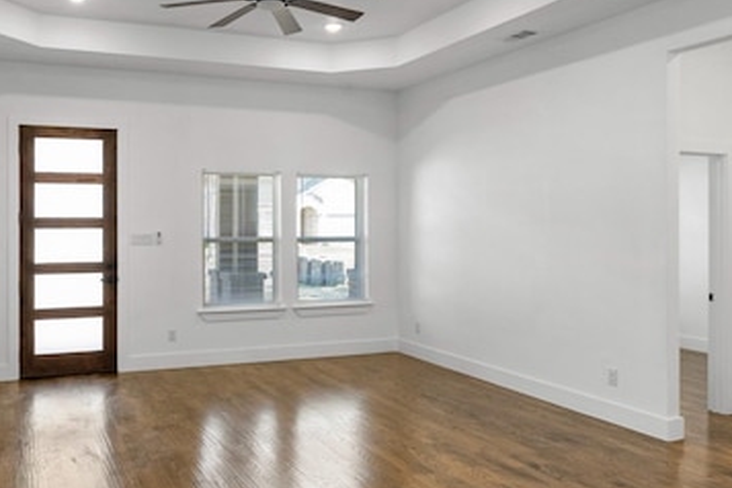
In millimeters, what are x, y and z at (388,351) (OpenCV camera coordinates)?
(227, 1187, 7668)

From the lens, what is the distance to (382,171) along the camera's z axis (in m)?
7.69

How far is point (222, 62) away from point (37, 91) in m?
1.71

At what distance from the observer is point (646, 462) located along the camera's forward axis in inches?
168

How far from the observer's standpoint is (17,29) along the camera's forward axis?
521cm

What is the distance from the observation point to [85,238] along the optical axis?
245 inches

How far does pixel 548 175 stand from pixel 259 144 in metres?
2.90

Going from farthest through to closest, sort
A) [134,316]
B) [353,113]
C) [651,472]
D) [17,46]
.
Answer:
1. [353,113]
2. [134,316]
3. [17,46]
4. [651,472]

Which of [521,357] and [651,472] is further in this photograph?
[521,357]

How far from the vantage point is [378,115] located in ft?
25.1

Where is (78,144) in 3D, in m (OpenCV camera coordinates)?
(-2.71, -0.94, 6.22)

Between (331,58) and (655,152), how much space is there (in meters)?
3.19

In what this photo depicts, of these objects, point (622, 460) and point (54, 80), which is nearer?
point (622, 460)

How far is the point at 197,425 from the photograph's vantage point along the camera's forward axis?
470 cm

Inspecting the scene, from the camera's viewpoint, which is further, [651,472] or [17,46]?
[17,46]

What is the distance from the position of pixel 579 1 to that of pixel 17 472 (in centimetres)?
454

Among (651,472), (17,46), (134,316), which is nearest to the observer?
(651,472)

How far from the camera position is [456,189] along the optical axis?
6.81m

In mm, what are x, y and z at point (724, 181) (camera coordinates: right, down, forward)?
(2626, -465, 5419)

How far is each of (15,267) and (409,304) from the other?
3999mm

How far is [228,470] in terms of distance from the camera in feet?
12.6

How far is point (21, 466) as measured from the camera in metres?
3.77

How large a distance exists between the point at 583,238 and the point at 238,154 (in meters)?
3.40
